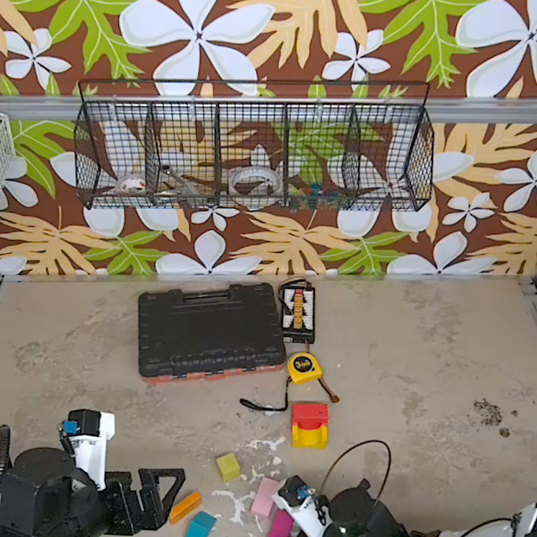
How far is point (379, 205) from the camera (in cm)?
111.1
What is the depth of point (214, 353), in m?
1.028
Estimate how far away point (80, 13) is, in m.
0.844
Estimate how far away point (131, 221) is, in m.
1.158
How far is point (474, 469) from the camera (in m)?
0.957
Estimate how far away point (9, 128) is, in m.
0.942
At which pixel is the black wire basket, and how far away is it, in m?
(152, 146), 0.988 m
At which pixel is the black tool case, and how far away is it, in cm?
(235, 331), 108.8 cm
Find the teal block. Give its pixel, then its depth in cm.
(200, 524), 87.8 cm
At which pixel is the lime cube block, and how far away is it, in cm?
(227, 464), 93.5 cm
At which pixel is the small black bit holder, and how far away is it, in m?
(298, 303), 1.161 m
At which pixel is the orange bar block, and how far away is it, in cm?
(191, 504), 89.5 cm
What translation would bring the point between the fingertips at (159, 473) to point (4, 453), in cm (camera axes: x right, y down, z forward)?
-12.0, -6.6, -19.5
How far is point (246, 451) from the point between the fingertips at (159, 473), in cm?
26.1
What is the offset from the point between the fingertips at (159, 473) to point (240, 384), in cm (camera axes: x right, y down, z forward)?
10.5, -8.9, 30.6
